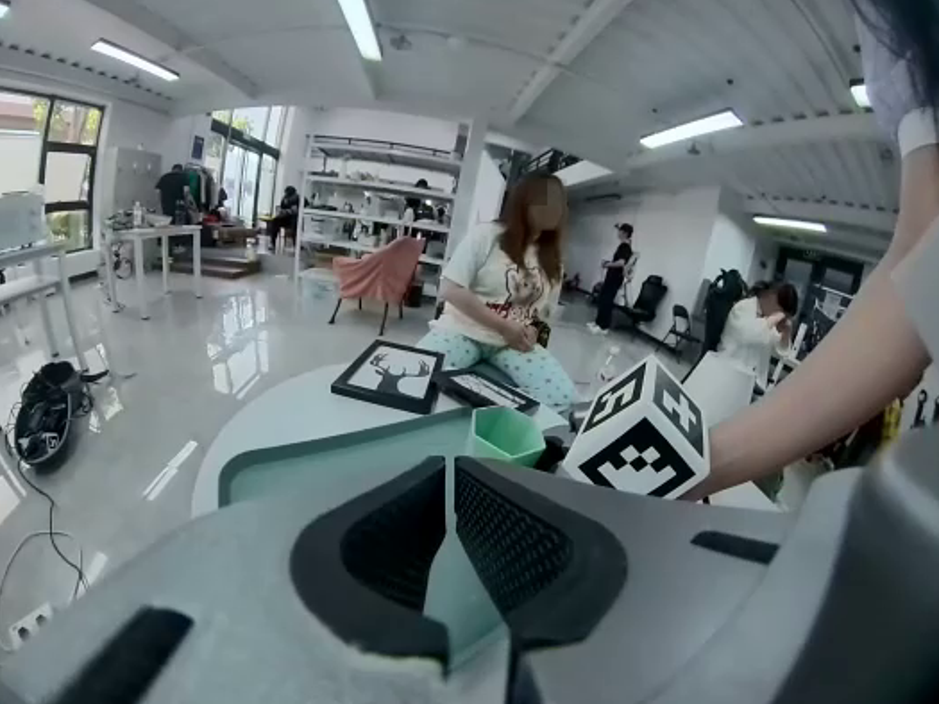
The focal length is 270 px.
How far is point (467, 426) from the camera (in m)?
0.365
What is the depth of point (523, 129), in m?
3.214
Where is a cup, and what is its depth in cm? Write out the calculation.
Location: (507, 433)
Endpoints: (471, 428), (544, 441)
Size in pixels = sqrt((544 - 471)^2 + (441 - 428)^2) = 74 px
True size: about 6.8 cm
Depth = focal length * true size / size in pixels = 270 * 6.8 / 74 = 24.8 cm
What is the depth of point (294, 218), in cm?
398.6
